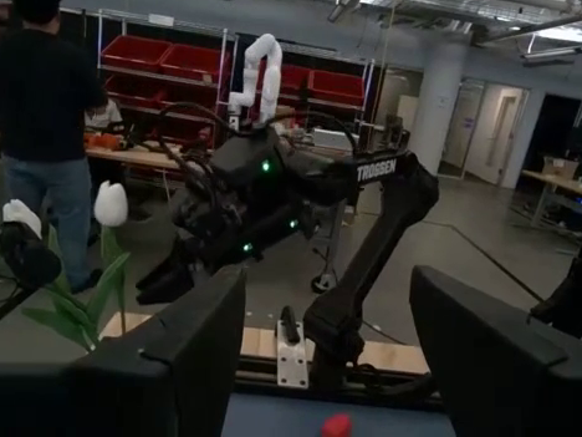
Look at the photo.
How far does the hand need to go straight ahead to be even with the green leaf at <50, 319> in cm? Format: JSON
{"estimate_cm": 23.2}
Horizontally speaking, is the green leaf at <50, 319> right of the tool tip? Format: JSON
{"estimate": false}
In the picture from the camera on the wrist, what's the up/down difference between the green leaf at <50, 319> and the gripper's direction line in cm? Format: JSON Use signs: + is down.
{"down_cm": 17.0}
